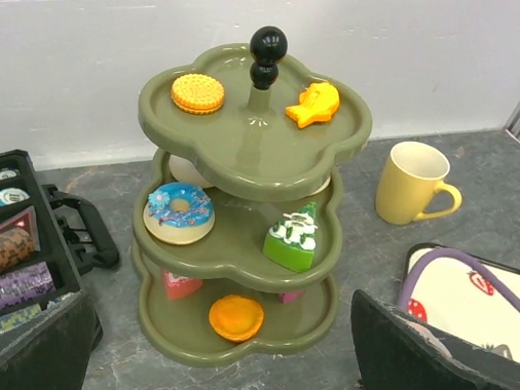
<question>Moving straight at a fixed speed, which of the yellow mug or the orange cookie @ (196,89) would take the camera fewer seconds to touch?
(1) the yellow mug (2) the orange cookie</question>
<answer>2</answer>
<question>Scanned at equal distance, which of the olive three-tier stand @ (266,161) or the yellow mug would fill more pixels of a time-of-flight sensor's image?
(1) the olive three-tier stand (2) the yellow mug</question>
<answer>1</answer>
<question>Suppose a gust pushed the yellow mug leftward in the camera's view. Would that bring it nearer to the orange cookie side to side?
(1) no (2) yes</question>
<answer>2</answer>
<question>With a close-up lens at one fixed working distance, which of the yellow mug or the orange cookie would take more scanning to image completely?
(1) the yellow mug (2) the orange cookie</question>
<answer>1</answer>
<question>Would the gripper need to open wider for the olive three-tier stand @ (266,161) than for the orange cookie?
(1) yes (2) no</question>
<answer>1</answer>
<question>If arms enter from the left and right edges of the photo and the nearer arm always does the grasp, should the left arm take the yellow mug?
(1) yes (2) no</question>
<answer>2</answer>
